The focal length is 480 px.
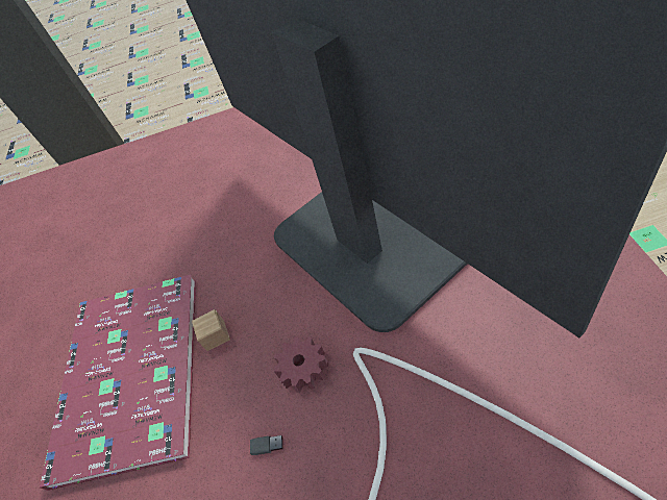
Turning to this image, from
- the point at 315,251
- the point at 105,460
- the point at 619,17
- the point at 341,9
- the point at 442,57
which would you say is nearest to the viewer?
the point at 619,17

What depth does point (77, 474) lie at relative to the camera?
47.0cm

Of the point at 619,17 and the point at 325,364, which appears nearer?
the point at 619,17

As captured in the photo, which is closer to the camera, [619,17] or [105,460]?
[619,17]

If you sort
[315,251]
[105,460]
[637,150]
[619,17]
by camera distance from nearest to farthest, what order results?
1. [619,17]
2. [637,150]
3. [105,460]
4. [315,251]

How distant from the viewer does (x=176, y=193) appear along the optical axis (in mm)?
723

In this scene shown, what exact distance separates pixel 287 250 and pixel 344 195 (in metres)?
0.147

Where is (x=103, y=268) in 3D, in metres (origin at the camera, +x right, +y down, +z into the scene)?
(-0.318, 0.025, 0.657)

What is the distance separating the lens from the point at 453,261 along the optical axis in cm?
53.6

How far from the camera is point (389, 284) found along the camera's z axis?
0.535m

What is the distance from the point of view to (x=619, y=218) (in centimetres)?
26.4

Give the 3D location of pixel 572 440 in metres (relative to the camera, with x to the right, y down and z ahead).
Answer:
(0.208, 0.165, 0.413)

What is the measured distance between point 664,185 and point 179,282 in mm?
1554

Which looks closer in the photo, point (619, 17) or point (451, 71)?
point (619, 17)

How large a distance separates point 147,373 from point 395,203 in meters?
0.327

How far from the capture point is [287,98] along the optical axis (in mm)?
504

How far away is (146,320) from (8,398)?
0.181m

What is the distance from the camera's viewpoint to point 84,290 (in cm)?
63.9

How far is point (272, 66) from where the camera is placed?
0.482 meters

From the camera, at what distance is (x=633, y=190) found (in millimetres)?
246

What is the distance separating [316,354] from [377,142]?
224 millimetres

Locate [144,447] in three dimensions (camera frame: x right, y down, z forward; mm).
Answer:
(-188, 197, 473)

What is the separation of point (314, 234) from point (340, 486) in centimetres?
29.3
